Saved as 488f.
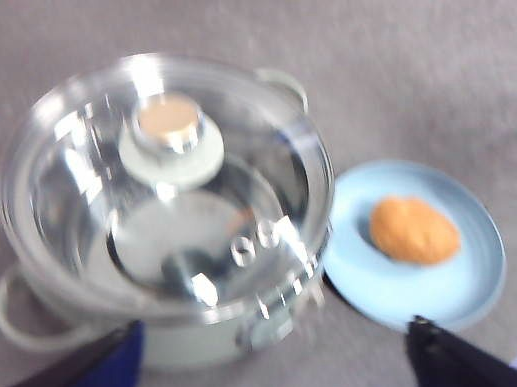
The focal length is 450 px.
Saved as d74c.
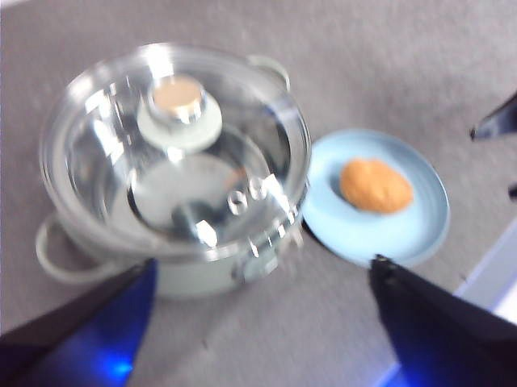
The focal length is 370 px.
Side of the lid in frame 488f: left.
